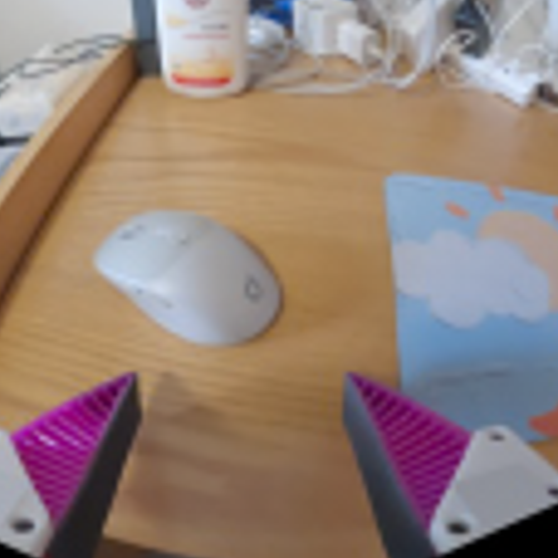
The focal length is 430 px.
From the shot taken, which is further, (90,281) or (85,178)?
(85,178)

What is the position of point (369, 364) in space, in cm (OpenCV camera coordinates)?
(4.9, 4.7, 22.7)

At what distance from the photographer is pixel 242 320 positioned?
0.729 ft

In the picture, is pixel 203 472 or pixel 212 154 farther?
pixel 212 154

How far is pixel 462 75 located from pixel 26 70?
0.578m

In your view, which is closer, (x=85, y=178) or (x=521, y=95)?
(x=85, y=178)

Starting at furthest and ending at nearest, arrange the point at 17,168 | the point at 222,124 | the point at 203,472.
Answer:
the point at 222,124
the point at 17,168
the point at 203,472

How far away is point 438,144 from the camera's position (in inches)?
14.00

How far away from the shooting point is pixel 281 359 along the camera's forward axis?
227mm

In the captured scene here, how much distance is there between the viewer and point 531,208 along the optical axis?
311 mm

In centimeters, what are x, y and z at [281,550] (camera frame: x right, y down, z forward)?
(0.5, 12.6, 16.6)

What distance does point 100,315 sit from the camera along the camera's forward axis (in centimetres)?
23.4

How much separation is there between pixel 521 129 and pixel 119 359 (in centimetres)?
44.0

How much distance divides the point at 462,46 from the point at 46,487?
1.766 ft

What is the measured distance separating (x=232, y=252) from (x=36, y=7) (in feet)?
2.113

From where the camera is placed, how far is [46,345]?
0.718 ft

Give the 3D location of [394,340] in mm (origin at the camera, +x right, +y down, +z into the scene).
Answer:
(66, 36, 237)

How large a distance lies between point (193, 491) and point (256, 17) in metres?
0.515

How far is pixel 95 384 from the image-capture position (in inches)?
8.22

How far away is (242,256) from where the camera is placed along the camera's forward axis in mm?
229

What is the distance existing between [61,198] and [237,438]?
0.219 meters

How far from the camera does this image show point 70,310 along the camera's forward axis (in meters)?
0.234

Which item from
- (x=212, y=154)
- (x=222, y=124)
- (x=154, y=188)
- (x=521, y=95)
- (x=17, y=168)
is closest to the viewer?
(x=17, y=168)
